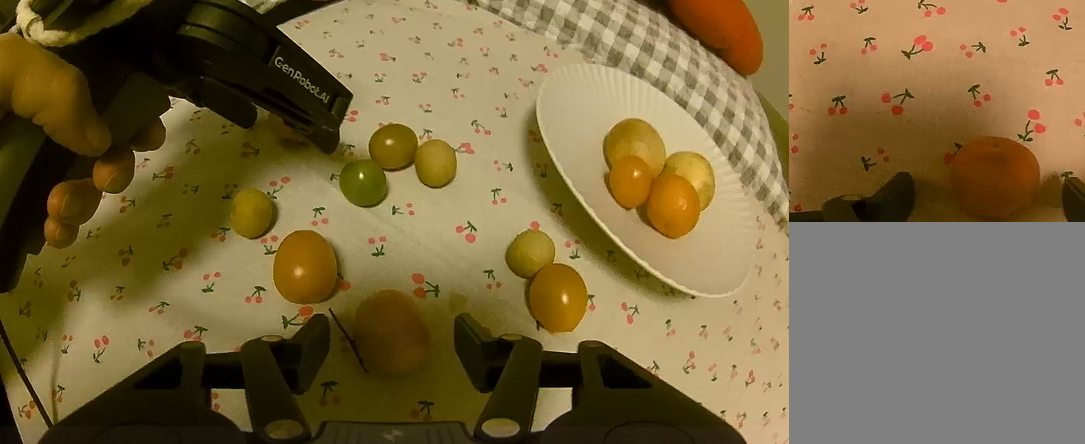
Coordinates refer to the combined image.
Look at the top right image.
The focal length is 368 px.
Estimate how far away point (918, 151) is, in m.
0.18
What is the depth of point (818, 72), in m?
0.19
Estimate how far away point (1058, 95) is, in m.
0.20
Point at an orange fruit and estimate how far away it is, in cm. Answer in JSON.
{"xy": [995, 177], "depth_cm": 14.6}
